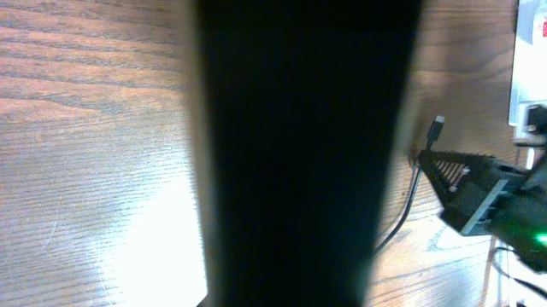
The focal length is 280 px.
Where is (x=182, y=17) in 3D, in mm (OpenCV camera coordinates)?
(-76, -111, 224)

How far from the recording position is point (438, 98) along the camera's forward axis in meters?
0.33

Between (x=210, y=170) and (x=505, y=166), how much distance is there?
0.870 feet

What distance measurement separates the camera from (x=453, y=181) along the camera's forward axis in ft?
0.91

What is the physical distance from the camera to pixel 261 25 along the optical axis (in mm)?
245

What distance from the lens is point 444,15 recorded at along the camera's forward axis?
1.032 ft

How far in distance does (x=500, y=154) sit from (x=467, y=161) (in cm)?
19.2

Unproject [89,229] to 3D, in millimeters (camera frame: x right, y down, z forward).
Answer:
(-155, 63, 229)

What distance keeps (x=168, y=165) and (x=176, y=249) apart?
0.262 ft

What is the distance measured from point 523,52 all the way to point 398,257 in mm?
318

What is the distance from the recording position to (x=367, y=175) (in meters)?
0.32

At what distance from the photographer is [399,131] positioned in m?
0.32

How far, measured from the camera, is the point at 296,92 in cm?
26.7

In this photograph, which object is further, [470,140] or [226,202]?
[470,140]

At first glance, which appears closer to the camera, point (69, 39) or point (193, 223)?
point (69, 39)

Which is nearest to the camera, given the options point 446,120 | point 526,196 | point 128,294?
point 526,196

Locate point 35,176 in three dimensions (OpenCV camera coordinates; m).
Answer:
(-0.183, 0.018, 0.209)

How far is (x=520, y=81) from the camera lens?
1.224 ft

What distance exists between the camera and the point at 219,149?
25.2 centimetres

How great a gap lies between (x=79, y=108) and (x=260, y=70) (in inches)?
5.86

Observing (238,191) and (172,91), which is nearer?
(172,91)

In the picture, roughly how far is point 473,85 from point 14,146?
18.78 inches

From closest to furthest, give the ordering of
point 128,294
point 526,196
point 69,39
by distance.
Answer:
point 69,39
point 526,196
point 128,294
